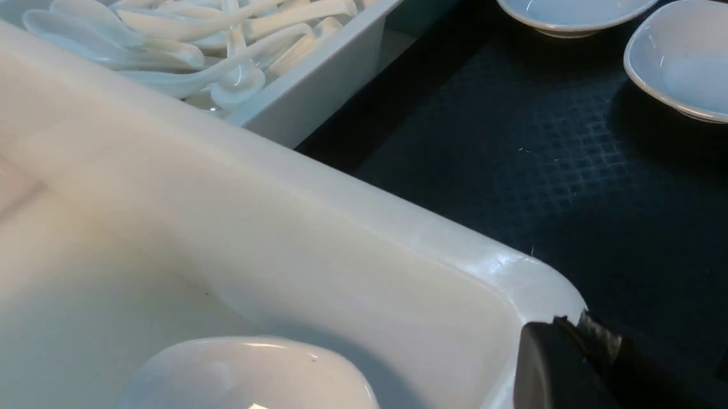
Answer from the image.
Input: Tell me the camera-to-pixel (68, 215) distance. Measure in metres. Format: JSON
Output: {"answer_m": 0.424}
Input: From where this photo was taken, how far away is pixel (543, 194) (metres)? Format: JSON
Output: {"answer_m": 0.416}
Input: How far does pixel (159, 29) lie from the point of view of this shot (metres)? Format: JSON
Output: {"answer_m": 0.455}
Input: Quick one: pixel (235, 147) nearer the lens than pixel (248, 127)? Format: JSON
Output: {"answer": true}
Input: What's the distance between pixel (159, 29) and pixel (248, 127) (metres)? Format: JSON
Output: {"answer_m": 0.169}
